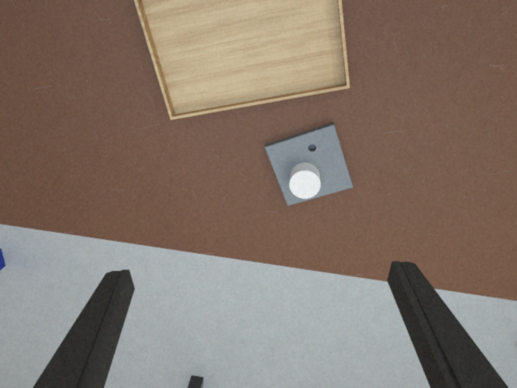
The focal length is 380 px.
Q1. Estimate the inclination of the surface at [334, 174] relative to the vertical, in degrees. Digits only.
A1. 90

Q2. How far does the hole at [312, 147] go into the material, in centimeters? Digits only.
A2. 0.7

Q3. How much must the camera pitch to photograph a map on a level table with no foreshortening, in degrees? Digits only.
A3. 28

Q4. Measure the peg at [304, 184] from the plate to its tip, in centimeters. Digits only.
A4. 1.9

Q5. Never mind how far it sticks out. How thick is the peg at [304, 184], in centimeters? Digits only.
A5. 2.8

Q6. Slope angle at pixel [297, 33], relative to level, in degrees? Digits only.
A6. 0

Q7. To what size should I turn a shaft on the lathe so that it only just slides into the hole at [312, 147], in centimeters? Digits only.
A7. 0.7

